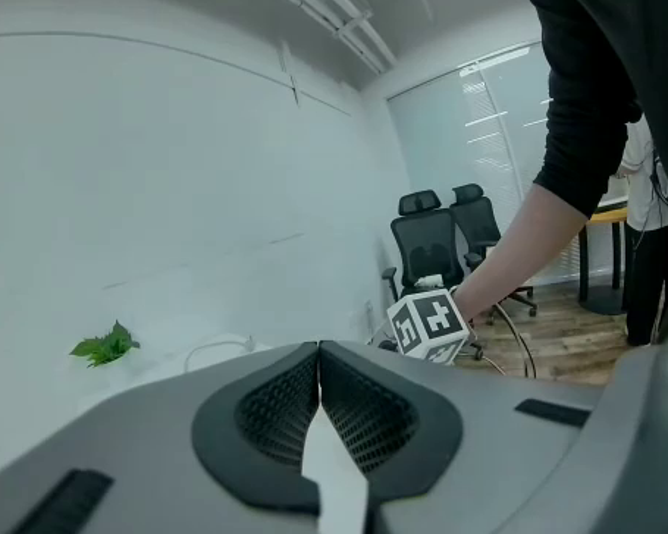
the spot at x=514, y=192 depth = 72.7in
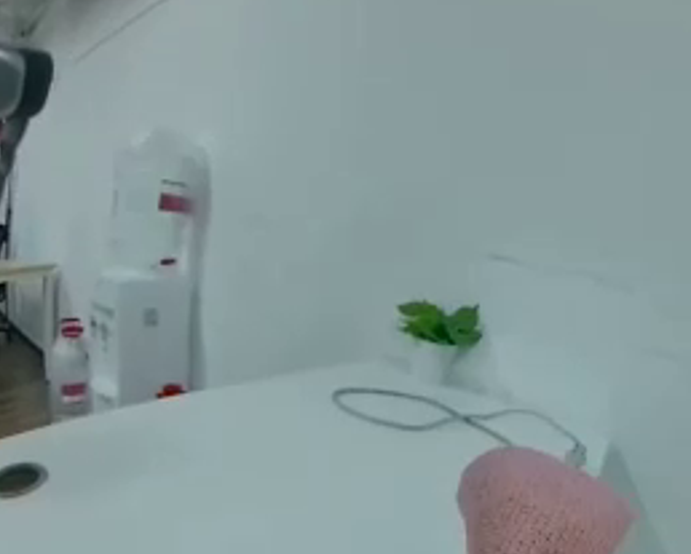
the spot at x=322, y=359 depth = 47.2in
